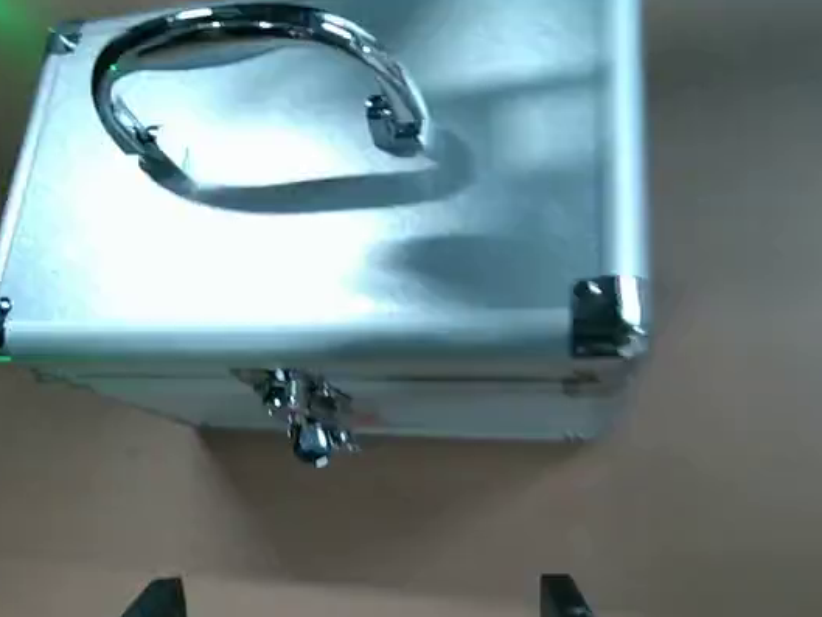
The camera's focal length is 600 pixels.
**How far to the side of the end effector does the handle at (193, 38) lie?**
Estimate: 5.6 centimeters to the left.

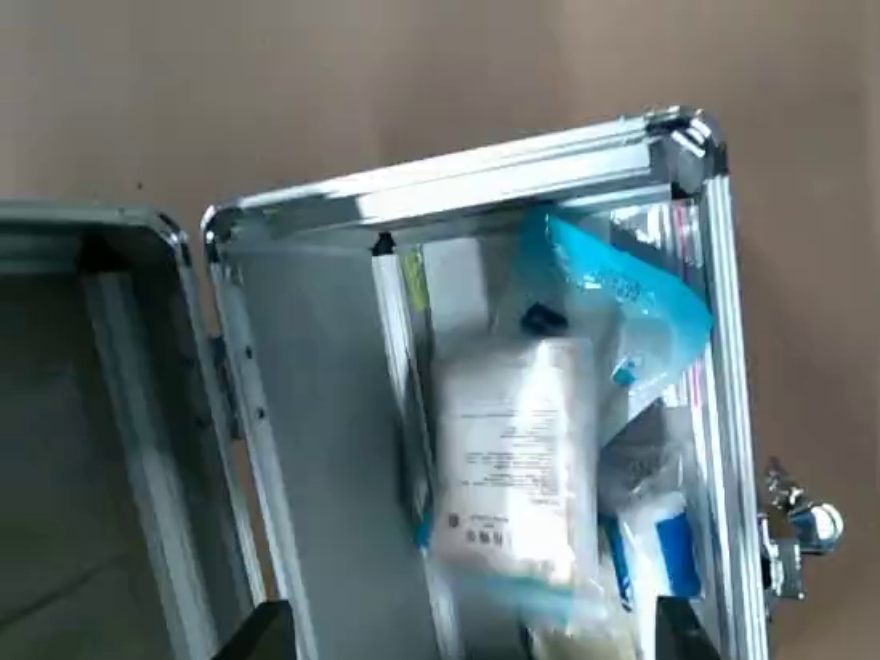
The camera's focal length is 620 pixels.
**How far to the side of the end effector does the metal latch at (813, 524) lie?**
Estimate: 9.6 centimeters to the right.

